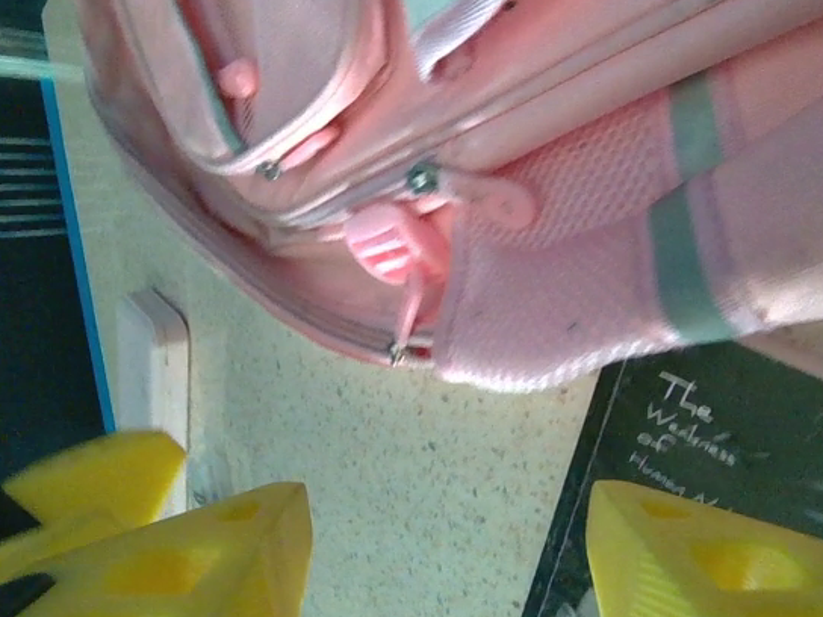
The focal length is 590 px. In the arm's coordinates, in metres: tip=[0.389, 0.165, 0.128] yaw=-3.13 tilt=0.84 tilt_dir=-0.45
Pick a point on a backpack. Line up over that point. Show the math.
Backpack: pixel (557, 73)
Where the gripper would land: (704, 382)
Gap right in the picture ≈ -0.019 m
Gap up in the picture ≈ 0.079 m
Picture right, in the arm's axes = (cos(yaw), sin(yaw)) = (cos(-3.13), sin(-3.13)) = (-1.000, -0.012)
Picture up, in the arm's axes = (-sin(yaw), cos(yaw)) = (0.012, -1.000)
Move = gap right * picture right + gap up * picture up = -0.019 * (-1.000, -0.012) + 0.079 * (0.012, -1.000) = (0.020, -0.079) m
Target = tip + move = (0.389, 0.165) + (0.020, -0.079) = (0.409, 0.086) m
Length of the move = sqrt(0.020^2 + (-0.079)^2) = 0.081 m
Lined up already (within 0.02 m)? 0.081 >= 0.02, so no
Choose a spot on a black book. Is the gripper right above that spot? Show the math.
Black book: pixel (801, 445)
Where the gripper would land: (704, 382)
Gap right in the picture ≈ 0.025 m
Gap up in the picture ≈ -0.012 m
Picture right, in the arm's axes = (cos(yaw), sin(yaw)) = (cos(-3.13), sin(-3.13)) = (-1.000, -0.012)
Picture up, in the arm's axes = (-sin(yaw), cos(yaw)) = (0.012, -1.000)
Move = gap right * picture right + gap up * picture up = 0.025 * (-1.000, -0.012) + (-0.012) * (0.012, -1.000) = (-0.025, 0.012) m
Target = tip + move = (0.389, 0.165) + (-0.025, 0.012) = (0.364, 0.177) m
Length of the move = sqrt((-0.025)^2 + 0.012^2) = 0.028 m
Lined up (within 0.02 m)? 0.028 >= 0.02, so no
